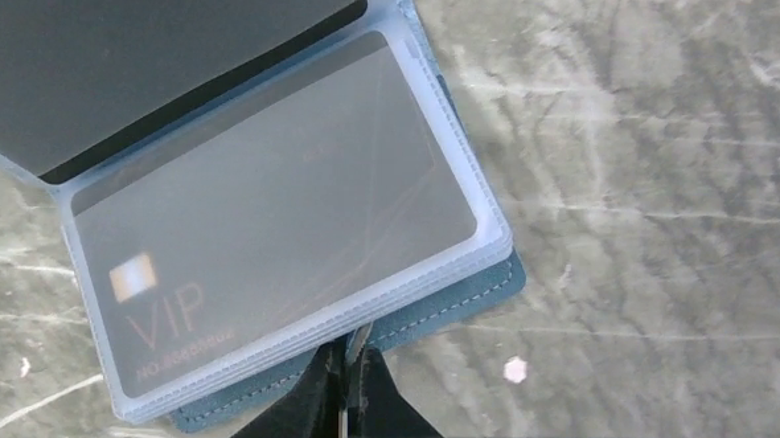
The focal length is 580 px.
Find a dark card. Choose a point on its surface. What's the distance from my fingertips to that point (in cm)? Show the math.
Where the fingertips would meet: pixel (353, 360), depth ≈ 14.9 cm
Dark card: pixel (292, 201), depth ≈ 12.5 cm
Ahead = object depth − fingertip depth = 12.5 − 14.9 = -2.4 cm
Right of the fingertips ≈ -1.2 cm
Down from the fingertips ≈ -3.7 cm
Straight-line distance = √(ahead² + right² + down²) = √((-2.4)² + (-1.2)² + (-3.7)²) = 4.6 cm
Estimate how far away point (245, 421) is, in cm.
16.8
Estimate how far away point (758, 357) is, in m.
0.162
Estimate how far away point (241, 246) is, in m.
0.127
